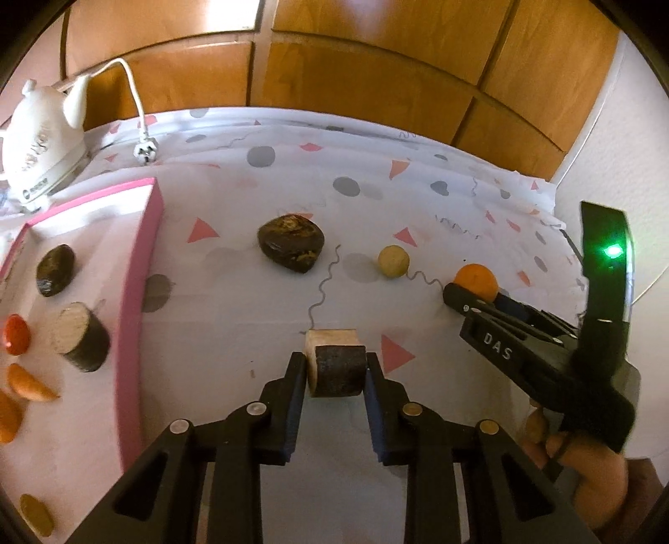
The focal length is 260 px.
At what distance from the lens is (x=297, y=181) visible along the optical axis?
24.6 cm

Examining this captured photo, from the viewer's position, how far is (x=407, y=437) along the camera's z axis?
6.7 cm

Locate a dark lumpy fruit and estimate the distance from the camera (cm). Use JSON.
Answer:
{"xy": [292, 248], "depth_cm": 16.7}

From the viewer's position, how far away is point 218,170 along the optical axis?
0.220 m

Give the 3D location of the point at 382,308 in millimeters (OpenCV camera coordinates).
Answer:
(36, 12, 178)

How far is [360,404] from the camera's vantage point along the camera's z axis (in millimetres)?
134

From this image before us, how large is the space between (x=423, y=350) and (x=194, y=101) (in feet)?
1.496

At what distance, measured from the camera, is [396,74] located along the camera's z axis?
295 mm

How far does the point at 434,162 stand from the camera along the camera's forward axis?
358mm

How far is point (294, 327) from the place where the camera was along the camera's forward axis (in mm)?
154

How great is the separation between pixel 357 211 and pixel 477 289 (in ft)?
0.436

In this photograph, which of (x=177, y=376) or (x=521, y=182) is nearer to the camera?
(x=177, y=376)

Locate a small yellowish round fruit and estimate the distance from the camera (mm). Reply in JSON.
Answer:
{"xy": [393, 262], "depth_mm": 183}

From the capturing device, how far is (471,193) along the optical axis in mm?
317

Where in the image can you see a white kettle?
(40, 147)

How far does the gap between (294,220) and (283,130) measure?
0.224 m

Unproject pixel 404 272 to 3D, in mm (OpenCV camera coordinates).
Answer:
(55, -15, 190)

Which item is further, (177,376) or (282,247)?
(282,247)

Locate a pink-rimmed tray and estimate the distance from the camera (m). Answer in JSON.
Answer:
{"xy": [138, 293], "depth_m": 0.124}

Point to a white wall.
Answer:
(627, 147)

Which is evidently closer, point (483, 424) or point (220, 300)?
point (483, 424)

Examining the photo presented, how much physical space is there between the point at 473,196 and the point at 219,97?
41.9 cm
